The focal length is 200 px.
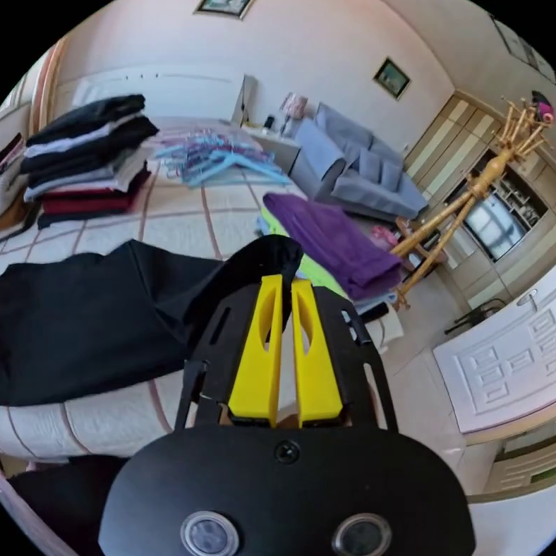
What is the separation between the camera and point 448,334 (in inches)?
64.73

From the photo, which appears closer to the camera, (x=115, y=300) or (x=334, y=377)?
(x=334, y=377)

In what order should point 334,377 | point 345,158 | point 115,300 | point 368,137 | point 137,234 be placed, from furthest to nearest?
point 368,137 → point 345,158 → point 137,234 → point 115,300 → point 334,377

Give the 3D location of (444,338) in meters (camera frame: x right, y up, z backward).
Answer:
(1.800, -0.592, -1.585)

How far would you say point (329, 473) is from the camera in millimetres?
33

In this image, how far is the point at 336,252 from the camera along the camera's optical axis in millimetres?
371

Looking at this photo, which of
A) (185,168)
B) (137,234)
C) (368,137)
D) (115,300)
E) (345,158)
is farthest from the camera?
(368,137)

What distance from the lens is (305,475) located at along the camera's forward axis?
0.033 m

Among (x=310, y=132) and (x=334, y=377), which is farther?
(x=310, y=132)

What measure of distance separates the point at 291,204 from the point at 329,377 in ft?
1.455

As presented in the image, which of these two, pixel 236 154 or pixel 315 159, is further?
pixel 315 159

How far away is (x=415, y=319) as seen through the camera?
157.5 cm

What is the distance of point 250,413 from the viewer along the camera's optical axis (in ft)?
0.179

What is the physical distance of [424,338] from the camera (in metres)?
1.458

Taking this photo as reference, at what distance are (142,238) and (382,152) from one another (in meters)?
2.996

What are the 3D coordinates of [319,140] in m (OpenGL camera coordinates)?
(0.356, 1.274, -1.567)

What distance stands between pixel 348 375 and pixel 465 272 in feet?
11.214

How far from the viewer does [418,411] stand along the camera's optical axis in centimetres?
97.3

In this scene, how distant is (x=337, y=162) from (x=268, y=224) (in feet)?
4.403

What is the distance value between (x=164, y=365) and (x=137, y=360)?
0.145 ft

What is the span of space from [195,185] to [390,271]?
2.203ft

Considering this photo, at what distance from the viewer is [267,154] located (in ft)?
2.914

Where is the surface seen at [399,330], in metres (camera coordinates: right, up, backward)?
(0.376, -0.155, -0.526)
